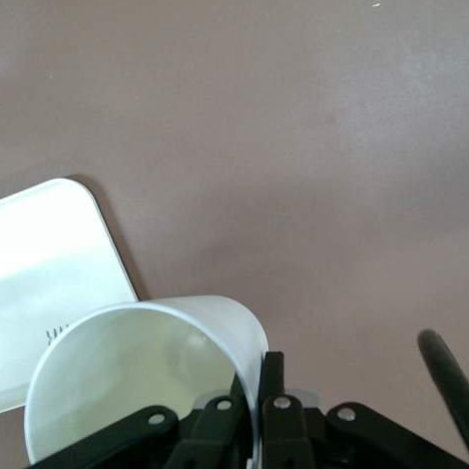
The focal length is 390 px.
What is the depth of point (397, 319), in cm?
40.2
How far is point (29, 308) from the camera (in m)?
0.422
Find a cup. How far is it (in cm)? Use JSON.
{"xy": [130, 356], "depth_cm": 18.6}
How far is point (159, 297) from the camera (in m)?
0.414
